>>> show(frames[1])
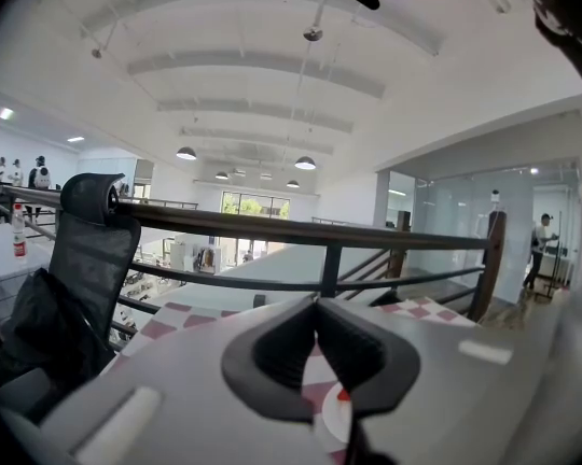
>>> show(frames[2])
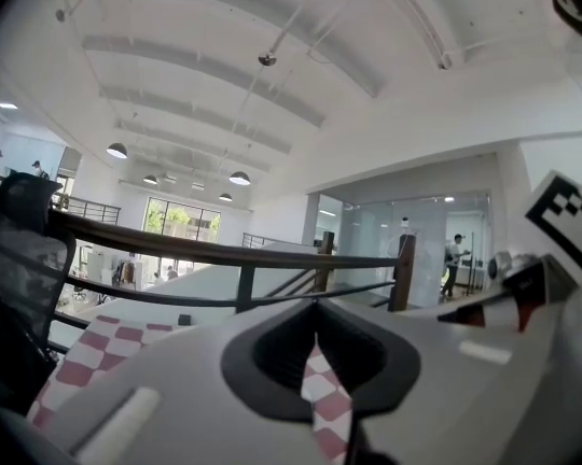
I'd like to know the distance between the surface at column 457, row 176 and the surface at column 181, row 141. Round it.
6.4 meters.
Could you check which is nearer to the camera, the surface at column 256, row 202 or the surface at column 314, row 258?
The surface at column 314, row 258.
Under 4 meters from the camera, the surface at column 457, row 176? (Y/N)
Y.
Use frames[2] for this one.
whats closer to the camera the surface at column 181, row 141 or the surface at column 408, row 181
The surface at column 408, row 181.
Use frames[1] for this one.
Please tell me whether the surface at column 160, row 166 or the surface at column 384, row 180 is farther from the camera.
The surface at column 160, row 166.
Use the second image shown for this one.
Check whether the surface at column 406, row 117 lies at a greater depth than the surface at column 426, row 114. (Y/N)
Y.
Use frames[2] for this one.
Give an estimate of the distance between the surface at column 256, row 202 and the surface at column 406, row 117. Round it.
5.0 meters.
